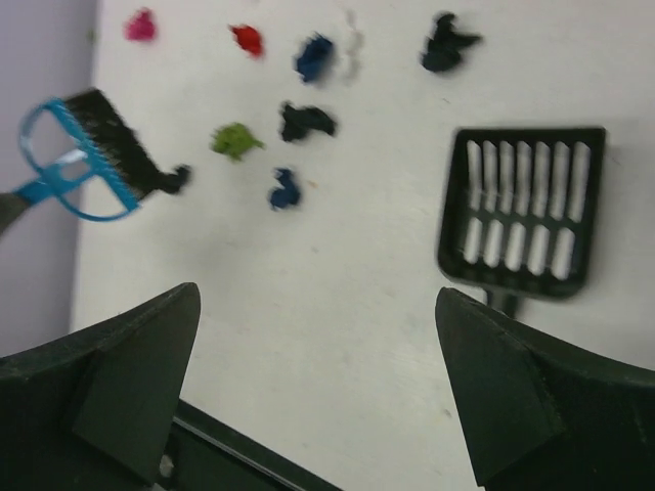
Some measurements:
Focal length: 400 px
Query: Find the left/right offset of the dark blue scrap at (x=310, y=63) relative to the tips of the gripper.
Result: That's 1.2cm left.
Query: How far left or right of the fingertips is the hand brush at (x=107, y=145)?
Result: 17.8cm left.
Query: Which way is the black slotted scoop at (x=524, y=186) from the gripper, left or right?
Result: I'd say right.
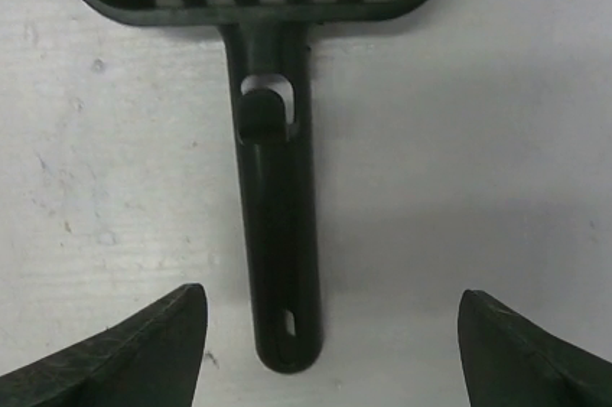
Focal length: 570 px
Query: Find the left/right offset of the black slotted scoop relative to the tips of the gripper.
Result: That's 1.8cm left.
